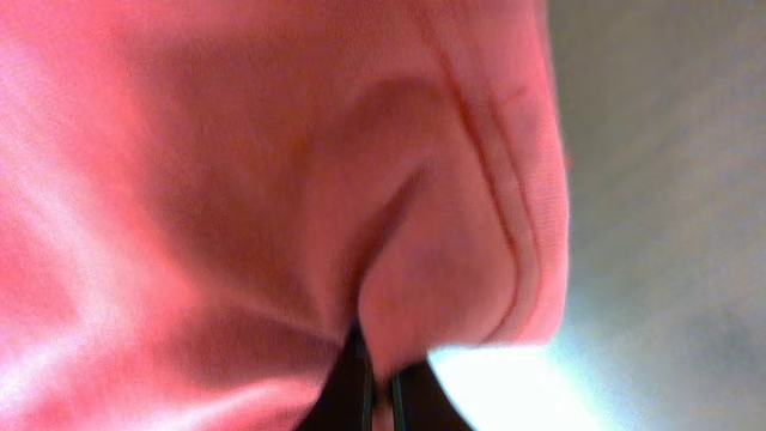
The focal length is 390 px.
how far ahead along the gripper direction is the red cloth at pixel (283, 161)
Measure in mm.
approx. 11 mm
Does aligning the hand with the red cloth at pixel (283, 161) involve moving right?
no
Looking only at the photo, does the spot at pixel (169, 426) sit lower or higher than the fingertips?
lower
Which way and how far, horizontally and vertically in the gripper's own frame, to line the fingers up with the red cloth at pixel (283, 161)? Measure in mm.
left: 21 mm; up: 46 mm
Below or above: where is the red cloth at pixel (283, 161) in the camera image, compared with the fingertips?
above
